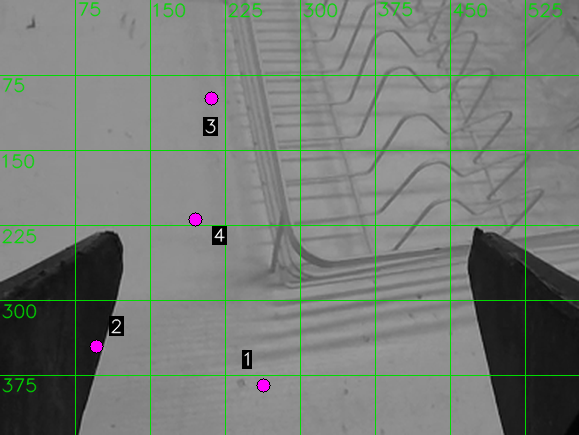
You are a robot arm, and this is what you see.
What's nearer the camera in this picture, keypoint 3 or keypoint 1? keypoint 1
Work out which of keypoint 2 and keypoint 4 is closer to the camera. keypoint 2
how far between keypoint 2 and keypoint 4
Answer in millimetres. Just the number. 261
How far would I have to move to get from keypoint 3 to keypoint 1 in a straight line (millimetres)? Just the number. 208
